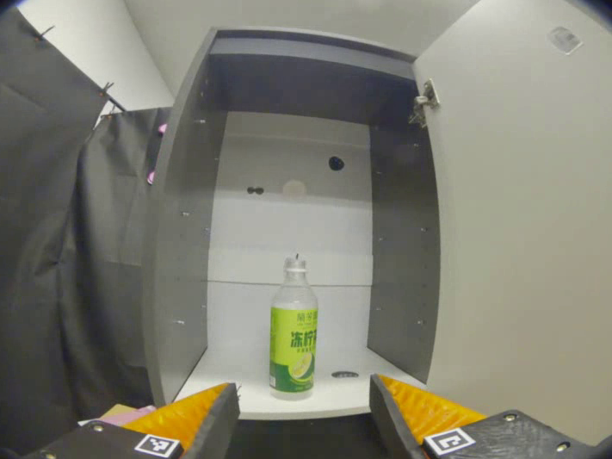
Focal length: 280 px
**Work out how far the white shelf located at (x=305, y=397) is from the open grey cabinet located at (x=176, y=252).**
Estimated: 29.1 cm.

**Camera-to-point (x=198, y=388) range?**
Roughly 31.8 cm.

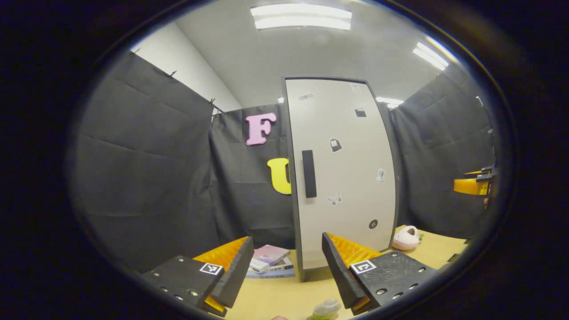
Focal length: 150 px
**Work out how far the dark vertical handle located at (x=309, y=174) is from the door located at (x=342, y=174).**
Estimated: 10.8 cm.

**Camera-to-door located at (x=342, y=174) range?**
Roughly 41.1 cm.

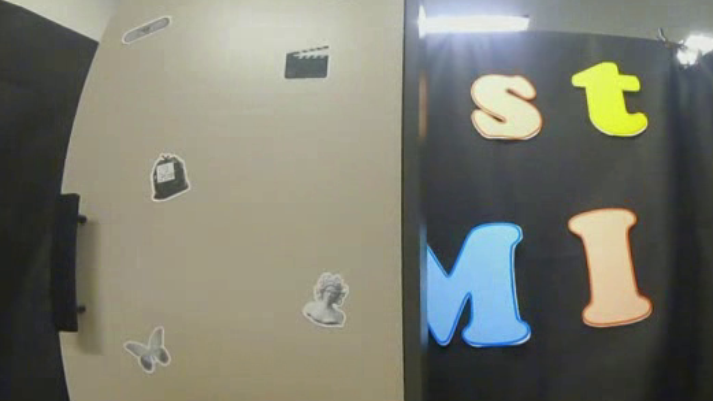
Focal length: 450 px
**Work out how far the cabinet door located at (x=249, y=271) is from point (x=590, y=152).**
Estimated: 94.2 cm.

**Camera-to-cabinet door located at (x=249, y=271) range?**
Roughly 35.5 cm.

